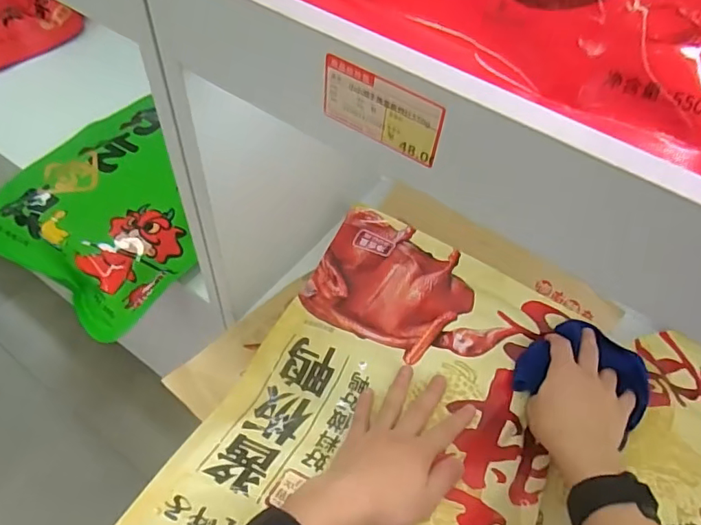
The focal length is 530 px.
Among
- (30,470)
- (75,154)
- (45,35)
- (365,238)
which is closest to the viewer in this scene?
(365,238)

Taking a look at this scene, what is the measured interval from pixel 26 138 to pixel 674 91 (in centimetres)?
111.0

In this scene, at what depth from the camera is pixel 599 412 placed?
476mm

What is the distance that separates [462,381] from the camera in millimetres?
524

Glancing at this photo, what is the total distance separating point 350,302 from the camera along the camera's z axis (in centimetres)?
57.8

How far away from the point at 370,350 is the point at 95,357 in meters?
0.93

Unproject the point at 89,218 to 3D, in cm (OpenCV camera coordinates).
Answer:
(-33.2, -5.6, 67.0)

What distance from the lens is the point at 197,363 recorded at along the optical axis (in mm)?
564

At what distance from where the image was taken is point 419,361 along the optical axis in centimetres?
53.9

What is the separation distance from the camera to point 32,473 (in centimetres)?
115.3

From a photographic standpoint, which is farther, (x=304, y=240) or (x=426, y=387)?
(x=304, y=240)

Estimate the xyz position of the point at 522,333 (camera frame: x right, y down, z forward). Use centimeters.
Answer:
(19.2, 7.9, 58.8)

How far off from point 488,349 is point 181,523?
332 mm

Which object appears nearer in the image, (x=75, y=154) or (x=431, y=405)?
(x=431, y=405)

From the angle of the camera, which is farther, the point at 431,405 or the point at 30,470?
the point at 30,470

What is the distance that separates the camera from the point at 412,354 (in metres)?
0.54

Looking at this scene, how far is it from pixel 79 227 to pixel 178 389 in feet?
0.89

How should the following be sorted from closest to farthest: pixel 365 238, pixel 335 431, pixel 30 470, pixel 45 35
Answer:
pixel 335 431
pixel 365 238
pixel 45 35
pixel 30 470

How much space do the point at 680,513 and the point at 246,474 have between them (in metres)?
0.40

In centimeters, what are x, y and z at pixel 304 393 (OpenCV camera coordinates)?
(-4.6, 12.9, 52.1)

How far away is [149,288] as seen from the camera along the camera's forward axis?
0.63 m

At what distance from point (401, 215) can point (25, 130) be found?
77.7cm

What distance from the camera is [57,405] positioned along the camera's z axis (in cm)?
121.9
